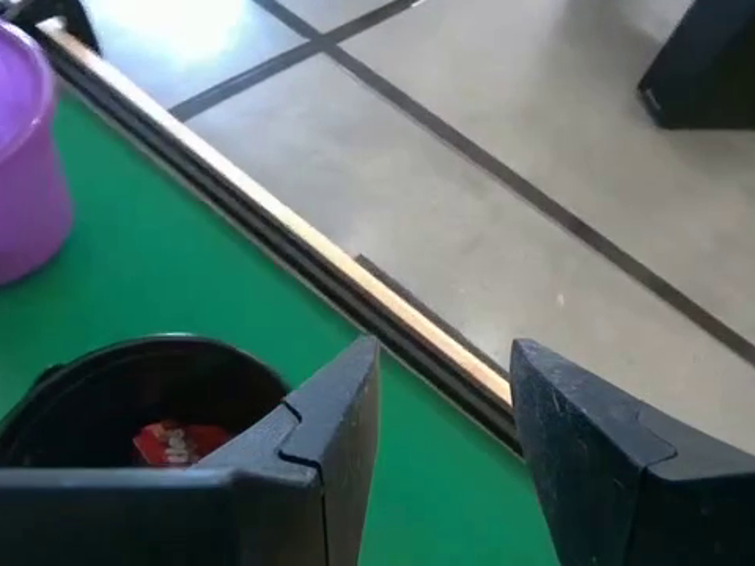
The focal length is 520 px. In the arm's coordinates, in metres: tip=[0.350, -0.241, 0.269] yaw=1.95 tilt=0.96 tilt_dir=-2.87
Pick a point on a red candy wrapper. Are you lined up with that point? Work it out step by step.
Red candy wrapper: at (172, 445)
Going straight down, the gripper lands at: (364, 539)
Offset right in the image ≈ -0.117 m
Offset up in the image ≈ 0.039 m
Image right, in the arm's axes = (cos(yaw), sin(yaw)) = (cos(1.95), sin(1.95)) = (-0.370, 0.929)
Image up, in the arm's axes = (-sin(yaw), cos(yaw)) = (-0.929, -0.370)
Move = offset right × image right + offset up × image up = -0.117 × (-0.370, 0.929) + 0.039 × (-0.929, -0.370) = (0.007, -0.123) m
New position = tip + move = (0.350, -0.241) + (0.007, -0.123) = (0.357, -0.364) m
Distance to move = √(0.007² + (-0.123)²) = 0.123 m
Lined up (within 0.02 m)? 0.123 ≥ 0.02, so no
